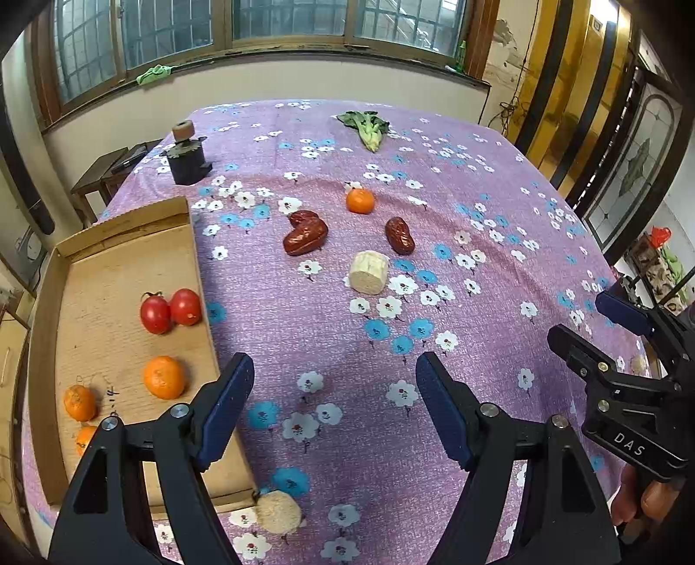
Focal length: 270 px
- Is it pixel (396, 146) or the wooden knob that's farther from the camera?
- pixel (396, 146)
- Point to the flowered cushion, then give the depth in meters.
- No flowered cushion in view, so I can't say.
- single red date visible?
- yes
